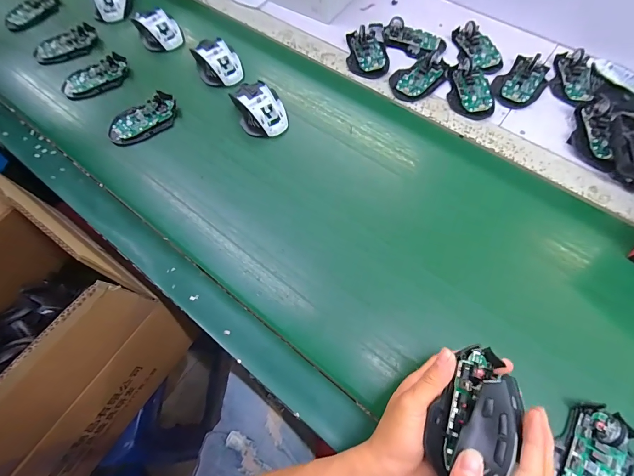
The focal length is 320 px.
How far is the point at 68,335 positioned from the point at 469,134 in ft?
1.961

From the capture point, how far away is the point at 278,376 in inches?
14.63

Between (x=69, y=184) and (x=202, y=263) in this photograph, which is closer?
(x=202, y=263)

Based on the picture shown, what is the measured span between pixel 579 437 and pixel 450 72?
53.6cm

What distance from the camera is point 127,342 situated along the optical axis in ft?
1.584

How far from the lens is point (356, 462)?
0.280 m

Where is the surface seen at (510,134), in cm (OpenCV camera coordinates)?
(30.3, -16.1, 50.3)

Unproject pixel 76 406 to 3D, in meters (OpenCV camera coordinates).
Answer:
(-0.339, 0.238, 0.455)

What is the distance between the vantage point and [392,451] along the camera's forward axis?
0.881 ft

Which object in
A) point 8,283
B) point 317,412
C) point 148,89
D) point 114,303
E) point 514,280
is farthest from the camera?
point 8,283

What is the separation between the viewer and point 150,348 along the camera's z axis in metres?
0.547

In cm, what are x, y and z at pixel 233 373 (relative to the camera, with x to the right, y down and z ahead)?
(-13.6, 22.1, 52.6)

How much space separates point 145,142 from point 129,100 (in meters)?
0.111

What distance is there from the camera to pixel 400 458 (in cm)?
26.7

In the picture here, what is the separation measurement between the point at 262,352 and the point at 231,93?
1.343 ft

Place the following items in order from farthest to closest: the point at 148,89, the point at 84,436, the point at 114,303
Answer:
the point at 148,89
the point at 84,436
the point at 114,303

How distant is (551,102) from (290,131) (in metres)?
0.428

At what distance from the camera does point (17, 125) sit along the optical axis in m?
0.539

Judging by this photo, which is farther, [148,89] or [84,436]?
[148,89]

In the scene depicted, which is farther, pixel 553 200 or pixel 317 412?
pixel 553 200

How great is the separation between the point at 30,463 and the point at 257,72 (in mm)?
671

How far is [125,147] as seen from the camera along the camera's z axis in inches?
20.27

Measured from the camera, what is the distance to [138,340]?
505 millimetres
